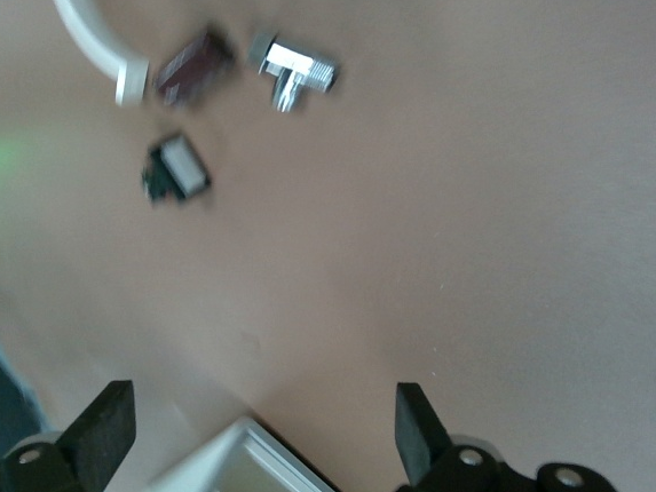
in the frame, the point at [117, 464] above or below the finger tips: Below.
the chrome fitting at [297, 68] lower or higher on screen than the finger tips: Higher.
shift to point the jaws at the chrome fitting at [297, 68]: 1.2cm to the right and 16.0cm up.
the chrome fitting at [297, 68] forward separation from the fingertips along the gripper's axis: 13.0cm.
